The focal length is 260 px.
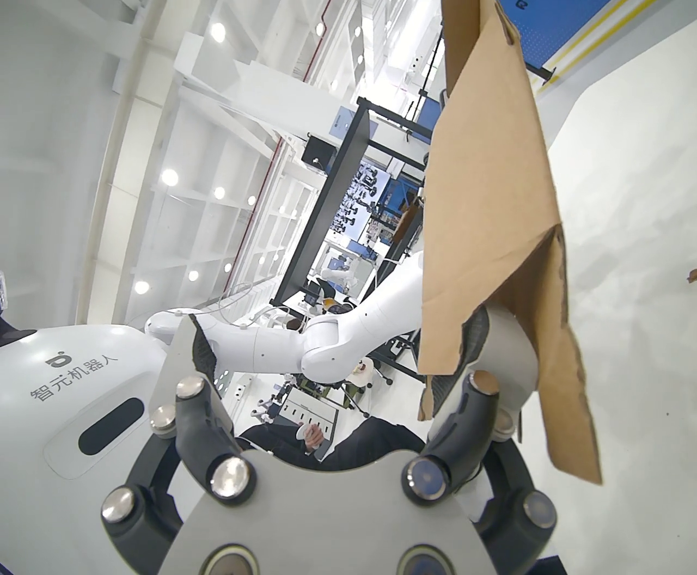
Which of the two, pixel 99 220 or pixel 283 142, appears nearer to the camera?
pixel 99 220

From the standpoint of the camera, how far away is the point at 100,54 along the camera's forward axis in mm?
2257

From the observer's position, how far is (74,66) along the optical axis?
211.3cm

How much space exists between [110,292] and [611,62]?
509.2 cm

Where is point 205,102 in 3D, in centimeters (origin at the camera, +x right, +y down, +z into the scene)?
(-190.8, -251.6, 344.9)

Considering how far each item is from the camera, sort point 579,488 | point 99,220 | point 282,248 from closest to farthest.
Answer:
point 579,488
point 99,220
point 282,248

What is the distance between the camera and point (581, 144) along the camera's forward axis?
402mm

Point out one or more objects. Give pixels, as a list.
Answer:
- hanging panel (485, 191)

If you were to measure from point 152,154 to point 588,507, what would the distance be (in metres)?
4.07

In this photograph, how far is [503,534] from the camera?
0.06m

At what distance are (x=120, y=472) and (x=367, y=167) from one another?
11.593ft

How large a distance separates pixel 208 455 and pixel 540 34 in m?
2.53

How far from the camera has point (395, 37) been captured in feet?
13.00

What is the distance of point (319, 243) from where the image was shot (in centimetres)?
108.9

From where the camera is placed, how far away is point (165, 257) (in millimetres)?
4101

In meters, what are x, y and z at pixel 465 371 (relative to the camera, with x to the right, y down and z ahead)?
(0.037, 0.026, 0.080)

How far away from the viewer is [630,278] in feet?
0.81

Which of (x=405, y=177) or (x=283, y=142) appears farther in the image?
(x=283, y=142)
